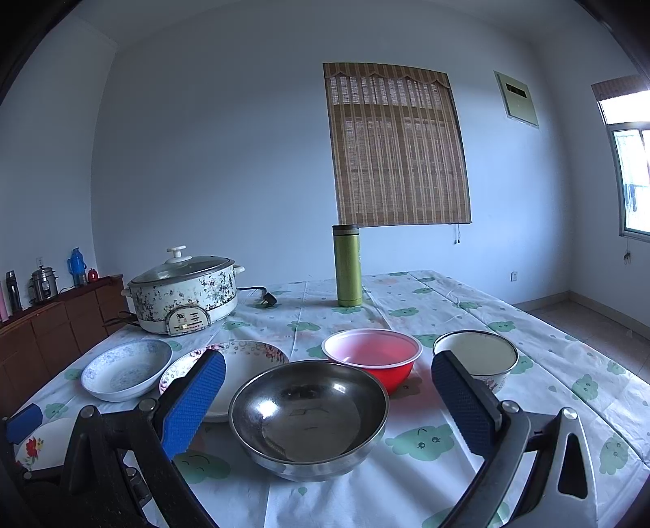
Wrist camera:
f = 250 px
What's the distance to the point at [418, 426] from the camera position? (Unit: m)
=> I'd say 0.205 metres.
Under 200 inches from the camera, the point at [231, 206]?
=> Yep
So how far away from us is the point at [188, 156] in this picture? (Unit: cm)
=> 168.9 centimetres.
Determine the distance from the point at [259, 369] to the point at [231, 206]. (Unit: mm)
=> Approximately 1768 millimetres.
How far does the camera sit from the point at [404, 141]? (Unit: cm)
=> Depth: 176.8 centimetres.
